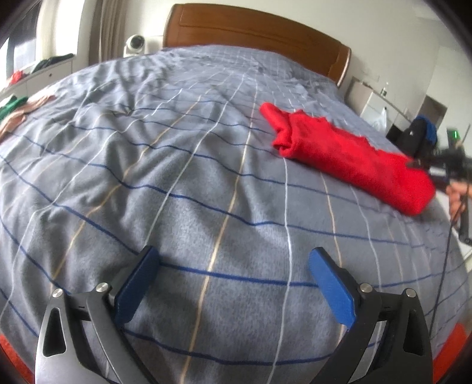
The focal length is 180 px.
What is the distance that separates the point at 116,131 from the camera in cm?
16.5

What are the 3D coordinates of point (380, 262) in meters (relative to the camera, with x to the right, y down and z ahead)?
(0.137, 0.065, 0.125)

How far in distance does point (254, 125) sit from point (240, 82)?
1.099 ft

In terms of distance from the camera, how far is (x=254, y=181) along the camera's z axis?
0.545 feet

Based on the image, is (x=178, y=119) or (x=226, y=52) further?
(x=226, y=52)

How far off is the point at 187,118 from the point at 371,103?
1707 mm

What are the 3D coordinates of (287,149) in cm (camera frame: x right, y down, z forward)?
(5.9, -4.8, 20.1)

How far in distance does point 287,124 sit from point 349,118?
0.599 metres

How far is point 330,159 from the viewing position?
196 mm

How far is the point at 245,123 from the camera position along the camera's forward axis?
0.814 ft

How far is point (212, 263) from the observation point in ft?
0.335

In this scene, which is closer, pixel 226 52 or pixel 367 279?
pixel 367 279

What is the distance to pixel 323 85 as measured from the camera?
1133 mm

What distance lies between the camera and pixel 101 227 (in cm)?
9.5

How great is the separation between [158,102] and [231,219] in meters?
0.234

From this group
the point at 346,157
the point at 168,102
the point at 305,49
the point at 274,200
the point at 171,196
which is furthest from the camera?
the point at 305,49

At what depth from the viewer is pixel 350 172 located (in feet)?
0.645
